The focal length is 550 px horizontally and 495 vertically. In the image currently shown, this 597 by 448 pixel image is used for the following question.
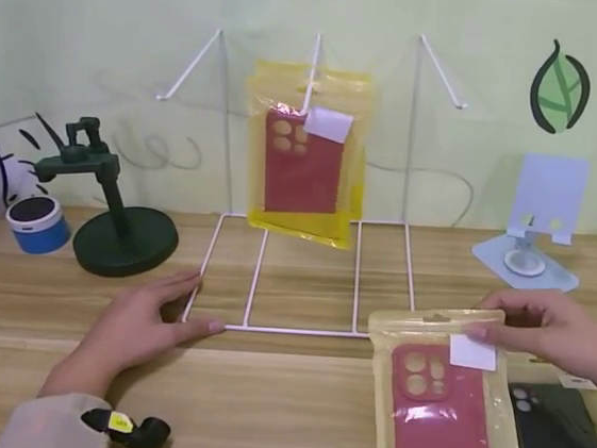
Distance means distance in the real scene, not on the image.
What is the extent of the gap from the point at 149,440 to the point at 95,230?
31.8cm

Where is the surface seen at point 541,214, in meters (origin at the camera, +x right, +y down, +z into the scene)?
(0.282, -0.012, 0.629)

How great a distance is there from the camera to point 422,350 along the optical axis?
483 mm

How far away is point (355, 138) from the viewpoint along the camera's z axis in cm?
50.3

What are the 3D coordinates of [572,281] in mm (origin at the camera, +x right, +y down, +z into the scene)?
(332, 77, 661)

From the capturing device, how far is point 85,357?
0.525 m

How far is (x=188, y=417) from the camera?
1.712 ft

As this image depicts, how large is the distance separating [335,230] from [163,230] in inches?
9.81

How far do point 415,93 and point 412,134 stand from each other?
2.31 inches

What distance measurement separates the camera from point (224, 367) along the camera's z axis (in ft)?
1.841

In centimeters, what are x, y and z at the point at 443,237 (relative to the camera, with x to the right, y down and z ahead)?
(19.6, 1.9, 73.8)

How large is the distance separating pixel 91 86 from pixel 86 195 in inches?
7.84

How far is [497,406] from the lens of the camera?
47.2 centimetres

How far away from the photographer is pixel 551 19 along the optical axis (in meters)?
0.543

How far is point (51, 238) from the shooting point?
2.320 feet

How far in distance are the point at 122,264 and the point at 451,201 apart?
1.404ft

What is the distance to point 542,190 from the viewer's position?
0.610 m
